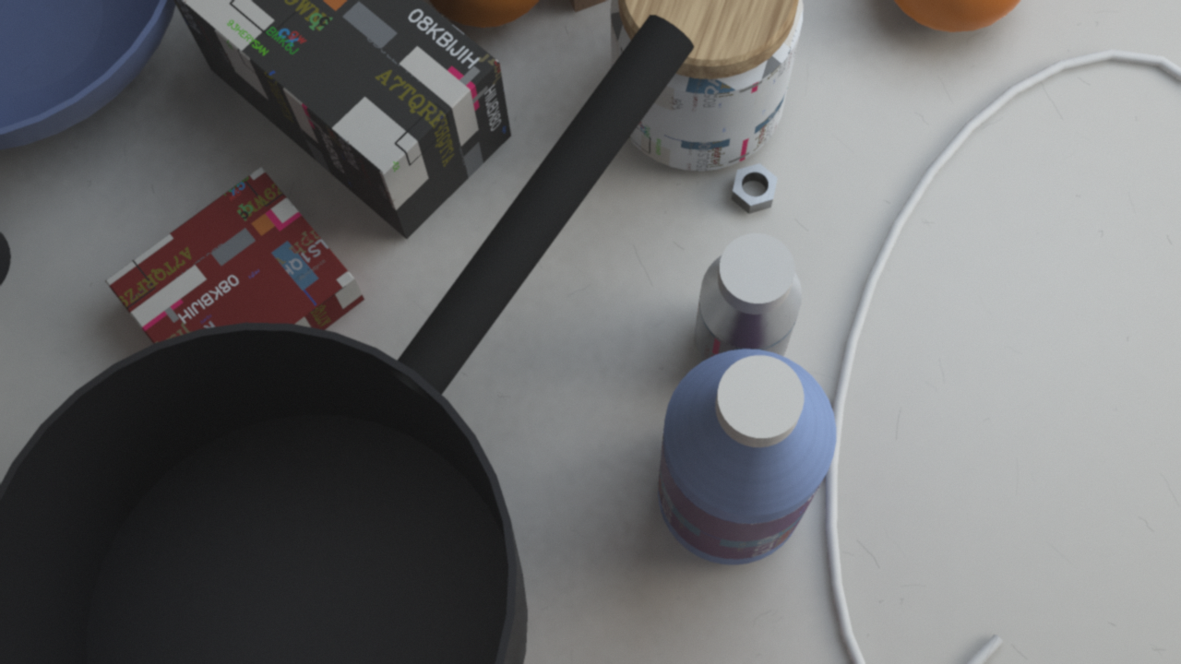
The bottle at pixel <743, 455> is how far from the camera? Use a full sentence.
The bottle at pixel <743, 455> has a depth from the camera of 53.6 cm.

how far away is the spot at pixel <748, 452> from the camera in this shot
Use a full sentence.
The spot at pixel <748, 452> appears at a camera distance of 53.5 cm.

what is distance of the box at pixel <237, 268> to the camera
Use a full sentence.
The z-distance from the camera to the box at pixel <237, 268> is 67.4 cm.

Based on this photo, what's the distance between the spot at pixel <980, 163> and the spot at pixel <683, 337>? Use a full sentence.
In the real scene, the spot at pixel <980, 163> and the spot at pixel <683, 337> are separated by 16.7 cm, point to point.

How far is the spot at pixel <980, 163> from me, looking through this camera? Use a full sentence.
The image puts the spot at pixel <980, 163> at a depth of 71.4 cm.

